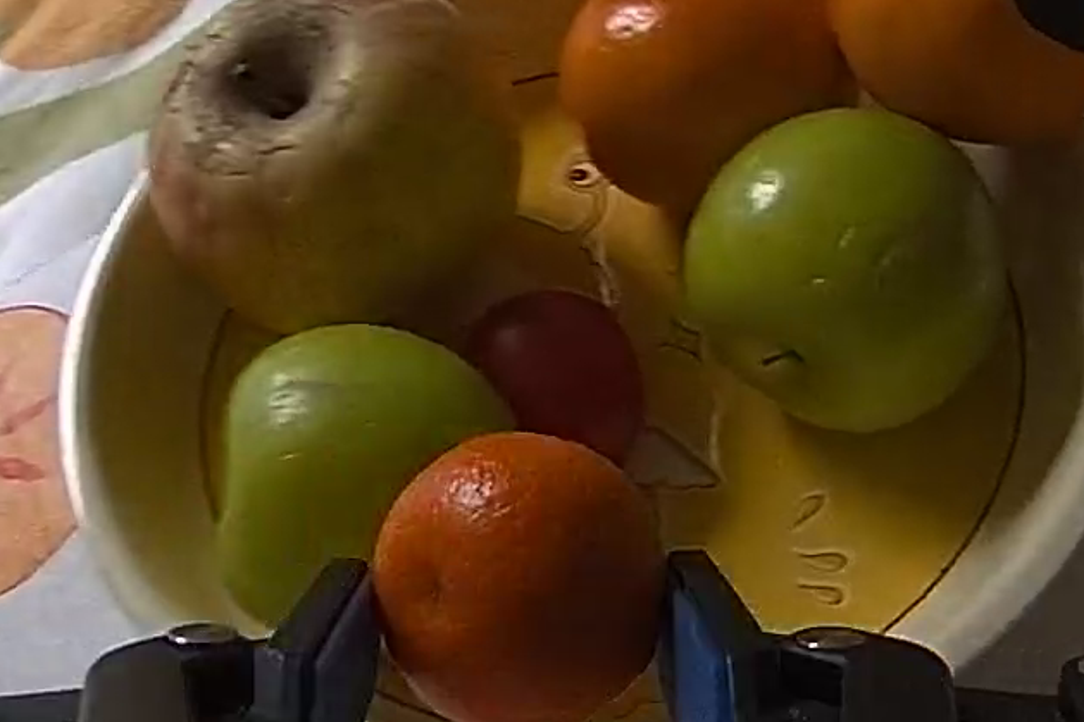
which way does the green pear-shaped fruit at (323, 450) need to move to get to the small red fruit at (564, 364)? left or right?
Answer: right
left or right: which way does the green apple at (845, 269) go to reach the small tangerine?
Answer: left
Down or up in the picture: which way must the brownish apple at (331, 149) go to end up at the small red fruit at (564, 364)?
Answer: down
Which vertical direction in the frame gets the green pear-shaped fruit at (323, 450) over to the green apple at (845, 269)?
Answer: up
From the viewpoint of the camera, is the green apple at (845, 269) to the right or left of the brownish apple at (331, 149)?
Answer: right
